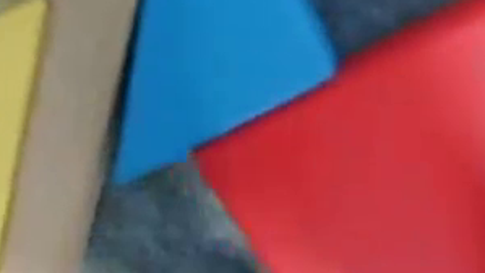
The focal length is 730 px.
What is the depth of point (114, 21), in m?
0.09
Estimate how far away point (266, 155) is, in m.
0.10
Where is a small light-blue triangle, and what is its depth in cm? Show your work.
Pixel: (231, 36)
Edges: (143, 0), (325, 32)
Apparent span = √((325 - 143)² + (32 - 0)²) = 185 px
Real span ≈ 2.2 cm
Distance from the camera = focal length · real span / apparent span = 730 · 2.2 / 185 = 8.7 cm
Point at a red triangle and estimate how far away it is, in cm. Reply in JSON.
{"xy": [398, 194], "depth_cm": 9.7}
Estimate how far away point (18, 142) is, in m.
0.10
